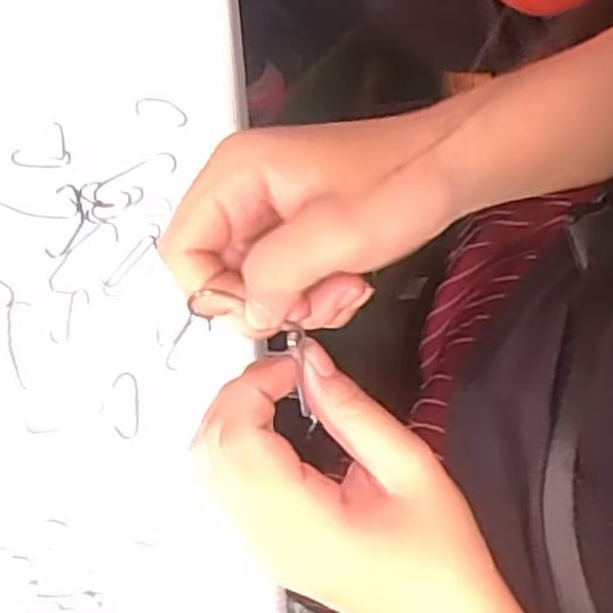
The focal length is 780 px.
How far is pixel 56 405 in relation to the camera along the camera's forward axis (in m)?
0.41

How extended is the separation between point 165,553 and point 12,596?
0.08m

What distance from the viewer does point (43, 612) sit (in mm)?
387

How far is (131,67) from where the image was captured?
0.45m

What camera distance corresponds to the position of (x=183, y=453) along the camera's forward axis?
40.4cm

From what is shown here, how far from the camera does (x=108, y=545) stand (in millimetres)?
396

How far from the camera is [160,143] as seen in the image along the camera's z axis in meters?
0.44

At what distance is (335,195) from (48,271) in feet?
0.81

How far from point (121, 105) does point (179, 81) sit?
3.6 cm

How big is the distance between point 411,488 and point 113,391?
212 millimetres

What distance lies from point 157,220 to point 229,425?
216 millimetres

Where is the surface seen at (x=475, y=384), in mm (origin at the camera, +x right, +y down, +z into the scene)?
(68, 31, 319)

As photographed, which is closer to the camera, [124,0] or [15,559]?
[15,559]

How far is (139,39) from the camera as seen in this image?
0.45 m

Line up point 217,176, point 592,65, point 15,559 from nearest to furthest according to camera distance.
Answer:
point 217,176 → point 592,65 → point 15,559

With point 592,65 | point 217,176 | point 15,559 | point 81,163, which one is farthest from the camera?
point 81,163

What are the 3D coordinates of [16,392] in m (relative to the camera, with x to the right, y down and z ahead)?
(-0.152, 0.045, 0.410)

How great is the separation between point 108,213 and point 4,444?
133mm

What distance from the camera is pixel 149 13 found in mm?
457

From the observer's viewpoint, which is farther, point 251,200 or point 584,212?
point 584,212

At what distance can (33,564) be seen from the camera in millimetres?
393

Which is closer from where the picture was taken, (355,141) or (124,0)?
(355,141)

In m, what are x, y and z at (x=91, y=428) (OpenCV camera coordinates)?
(-0.112, 0.063, 0.408)
